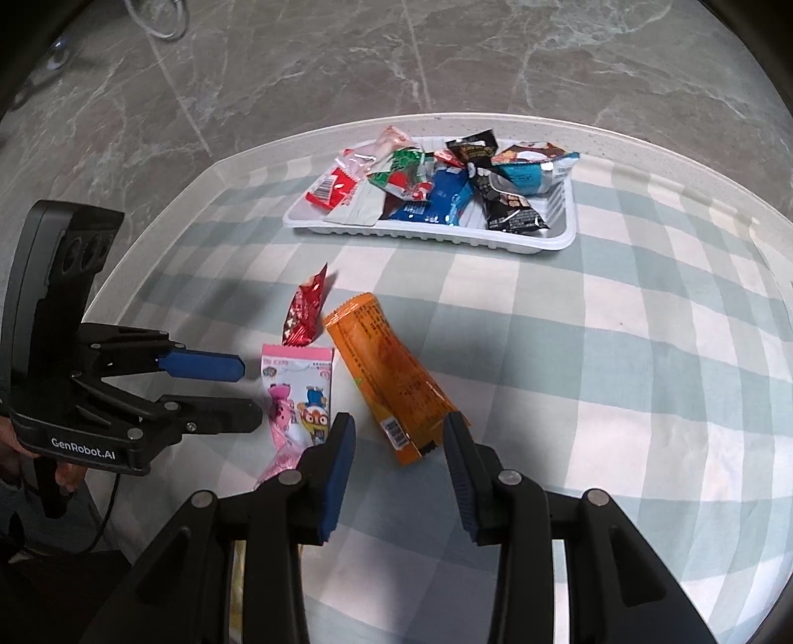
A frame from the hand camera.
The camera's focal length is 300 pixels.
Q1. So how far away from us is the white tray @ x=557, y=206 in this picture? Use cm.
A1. Close to 21.6 cm.

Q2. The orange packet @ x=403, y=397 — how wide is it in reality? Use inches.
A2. Close to 1.5 in.

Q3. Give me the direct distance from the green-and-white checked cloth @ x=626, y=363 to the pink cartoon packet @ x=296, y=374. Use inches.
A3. Close to 8.5 in.

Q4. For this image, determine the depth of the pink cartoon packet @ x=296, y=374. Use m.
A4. Close to 0.184 m.

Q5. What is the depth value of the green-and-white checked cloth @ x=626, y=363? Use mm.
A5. 156 mm from the camera.

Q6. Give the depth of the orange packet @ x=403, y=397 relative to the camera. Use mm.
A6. The orange packet @ x=403, y=397 sits about 173 mm away.

